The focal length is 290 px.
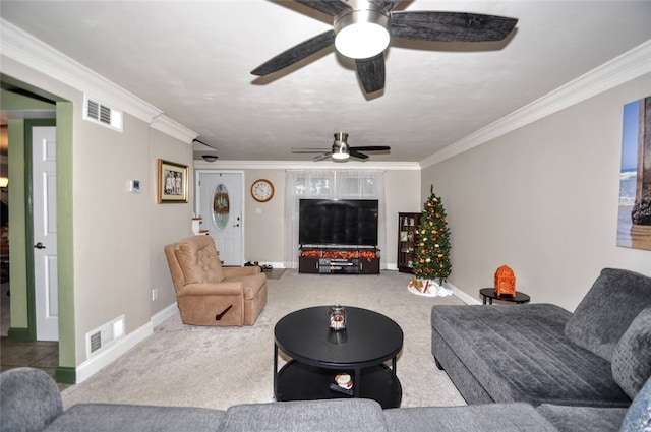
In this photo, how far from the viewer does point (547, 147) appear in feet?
9.05

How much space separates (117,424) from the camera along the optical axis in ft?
3.59

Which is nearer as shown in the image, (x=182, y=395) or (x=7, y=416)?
(x=7, y=416)

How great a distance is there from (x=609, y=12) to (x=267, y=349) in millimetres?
3375

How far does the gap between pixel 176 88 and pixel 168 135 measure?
1.25 metres

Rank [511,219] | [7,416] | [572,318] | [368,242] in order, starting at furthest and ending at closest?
[368,242] → [511,219] → [572,318] → [7,416]

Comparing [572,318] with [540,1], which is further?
[572,318]

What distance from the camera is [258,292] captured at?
3.52m

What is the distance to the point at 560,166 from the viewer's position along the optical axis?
261 cm

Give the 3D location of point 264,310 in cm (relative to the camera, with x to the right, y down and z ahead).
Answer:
(-81, 127, 390)

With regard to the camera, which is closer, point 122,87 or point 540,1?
point 540,1

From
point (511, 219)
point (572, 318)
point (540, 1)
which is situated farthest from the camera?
point (511, 219)

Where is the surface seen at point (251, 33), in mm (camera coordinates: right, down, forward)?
(-432, -1073, 1706)

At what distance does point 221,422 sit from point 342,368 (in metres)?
0.81

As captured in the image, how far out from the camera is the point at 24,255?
9.51 ft

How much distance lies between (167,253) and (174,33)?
7.56 feet

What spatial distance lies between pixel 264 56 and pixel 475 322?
2.44m

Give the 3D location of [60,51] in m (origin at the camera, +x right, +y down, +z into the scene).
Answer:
(-1.76, -1.10, 1.94)

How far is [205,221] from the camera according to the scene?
662 cm

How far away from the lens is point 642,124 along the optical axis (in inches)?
75.9

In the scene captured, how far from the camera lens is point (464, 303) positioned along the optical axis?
4.30 meters

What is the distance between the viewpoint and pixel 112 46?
6.08 feet

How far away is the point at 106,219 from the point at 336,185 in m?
4.55
